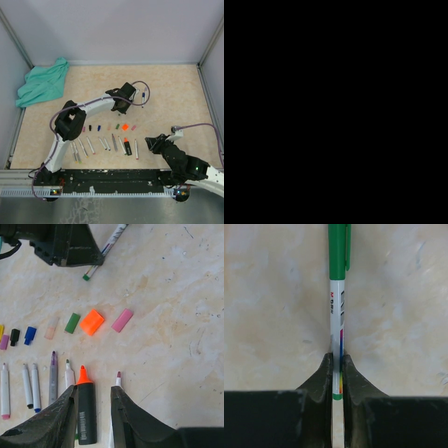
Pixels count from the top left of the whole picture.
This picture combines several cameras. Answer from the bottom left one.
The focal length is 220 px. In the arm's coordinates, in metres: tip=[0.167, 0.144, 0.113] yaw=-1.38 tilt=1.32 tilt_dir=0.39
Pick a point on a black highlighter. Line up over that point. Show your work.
Black highlighter: pixel (86, 419)
Spot straight below the gripper: (158, 412)
Gap right in the picture ≈ -0.086 m
Gap up in the picture ≈ -0.002 m
Picture right, in the arm's axes = (cos(yaw), sin(yaw)) = (cos(-1.38), sin(-1.38)) = (0.190, -0.982)
Picture up, in the arm's axes = (-sin(yaw), cos(yaw)) = (0.982, 0.190)
Move = gap right × picture right + gap up × picture up = -0.086 × (0.190, -0.982) + (-0.002) × (0.982, 0.190) = (-0.018, 0.084) m
Target = tip + move = (0.167, 0.144) + (-0.018, 0.084) = (0.149, 0.228) m
Distance to move = √((-0.018)² + 0.084²) = 0.086 m
Lined up before the move (within 0.02 m)? 0.086 ≥ 0.02, so no
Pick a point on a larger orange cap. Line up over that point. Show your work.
Larger orange cap: pixel (91, 322)
Spot straight below the gripper: (158, 412)
Gap right in the picture ≈ -0.076 m
Gap up in the picture ≈ 0.128 m
Picture right, in the arm's axes = (cos(yaw), sin(yaw)) = (cos(-1.38), sin(-1.38)) = (0.190, -0.982)
Picture up, in the arm's axes = (-sin(yaw), cos(yaw)) = (0.982, 0.190)
Move = gap right × picture right + gap up × picture up = -0.076 × (0.190, -0.982) + 0.128 × (0.982, 0.190) = (0.111, 0.099) m
Target = tip + move = (0.167, 0.144) + (0.111, 0.099) = (0.278, 0.243) m
Distance to move = √(0.111² + 0.099²) = 0.149 m
Lined up before the move (within 0.02 m)? 0.149 ≥ 0.02, so no
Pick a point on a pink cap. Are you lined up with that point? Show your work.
Pink cap: pixel (121, 320)
Spot straight below the gripper: (158, 412)
Gap right in the picture ≈ -0.031 m
Gap up in the picture ≈ 0.117 m
Picture right, in the arm's axes = (cos(yaw), sin(yaw)) = (cos(-1.38), sin(-1.38)) = (0.190, -0.982)
Picture up, in the arm's axes = (-sin(yaw), cos(yaw)) = (0.982, 0.190)
Move = gap right × picture right + gap up × picture up = -0.031 × (0.190, -0.982) + 0.117 × (0.982, 0.190) = (0.109, 0.053) m
Target = tip + move = (0.167, 0.144) + (0.109, 0.053) = (0.276, 0.197) m
Distance to move = √(0.109² + 0.053²) = 0.121 m
Lined up (within 0.02 m)? 0.121 ≥ 0.02, so no
